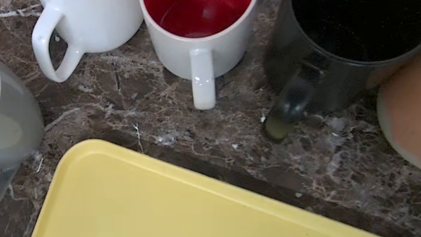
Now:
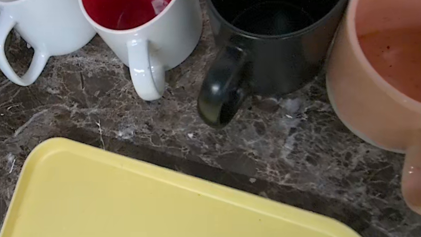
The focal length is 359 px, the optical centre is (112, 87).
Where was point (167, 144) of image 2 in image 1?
[210, 153]
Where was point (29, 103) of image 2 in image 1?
[58, 100]
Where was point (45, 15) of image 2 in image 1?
[91, 11]
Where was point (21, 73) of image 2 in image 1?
[55, 68]
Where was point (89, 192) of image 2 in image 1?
[127, 197]
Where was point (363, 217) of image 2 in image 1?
[405, 236]
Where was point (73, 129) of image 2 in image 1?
[108, 130]
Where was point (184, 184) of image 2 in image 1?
[230, 195]
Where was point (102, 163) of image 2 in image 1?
[142, 168]
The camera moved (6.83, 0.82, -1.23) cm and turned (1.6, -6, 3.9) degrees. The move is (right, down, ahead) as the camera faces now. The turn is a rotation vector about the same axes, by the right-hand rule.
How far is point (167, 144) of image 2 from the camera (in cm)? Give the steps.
Same point in image 1: (210, 153)
Lens distortion: small, but non-square pixels can throw off triangulation
Depth ≈ 29.3 cm
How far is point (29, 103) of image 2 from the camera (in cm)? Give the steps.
Same point in image 1: (58, 100)
Lens distortion: small
Without the rotation = (58, 100) rotated by (-1.6, 6, -3.9) degrees = (97, 112)
Parallax in x = 97 - 29 = 68 px
Pixels from centre = 97 - 112 = -15 px
Depth = (focal length × move right - pixels from centre × move ahead) / parallax = (359 × 6.83 - (-15) × (-1.23)) / 68 = (2451.97 - 18.45) / 68 = 2433.52 / 68 = 35.8 cm
